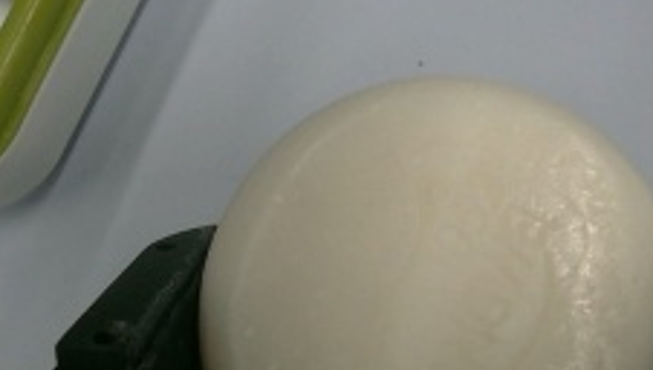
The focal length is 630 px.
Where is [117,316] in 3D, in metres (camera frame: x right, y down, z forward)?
(-0.024, 0.015, 0.073)

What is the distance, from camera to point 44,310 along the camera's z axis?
0.155 meters

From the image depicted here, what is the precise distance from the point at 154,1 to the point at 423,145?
11.8 cm

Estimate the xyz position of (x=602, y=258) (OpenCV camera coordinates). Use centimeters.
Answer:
(3.3, 0.9, 7.3)

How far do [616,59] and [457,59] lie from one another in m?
0.041

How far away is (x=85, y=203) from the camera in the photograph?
0.528ft

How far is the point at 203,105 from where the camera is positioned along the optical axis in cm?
16.5

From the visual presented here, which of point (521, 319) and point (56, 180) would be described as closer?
point (521, 319)

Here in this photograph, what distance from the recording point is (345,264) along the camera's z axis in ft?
0.249

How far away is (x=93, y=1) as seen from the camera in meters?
0.141

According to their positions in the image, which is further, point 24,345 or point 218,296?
point 24,345

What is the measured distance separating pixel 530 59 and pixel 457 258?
10.4 centimetres

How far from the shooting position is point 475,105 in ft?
0.264

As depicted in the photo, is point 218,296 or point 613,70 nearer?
point 218,296

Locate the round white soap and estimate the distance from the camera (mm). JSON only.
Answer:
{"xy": [443, 322], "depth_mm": 72}

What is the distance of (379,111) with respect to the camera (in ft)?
0.269

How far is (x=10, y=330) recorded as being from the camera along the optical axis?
0.155m
